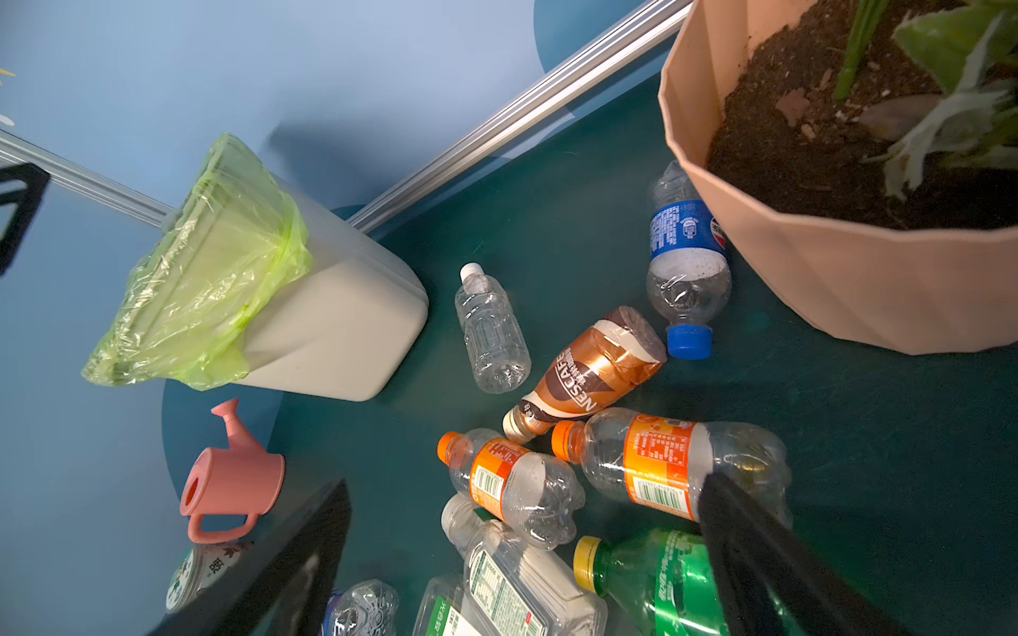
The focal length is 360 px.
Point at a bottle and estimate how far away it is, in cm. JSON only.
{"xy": [493, 336], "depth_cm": 37.4}
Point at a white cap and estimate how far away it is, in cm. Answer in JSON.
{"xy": [517, 435], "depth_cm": 34.1}
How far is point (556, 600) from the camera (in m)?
0.24
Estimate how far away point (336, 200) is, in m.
0.67
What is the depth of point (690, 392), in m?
0.29
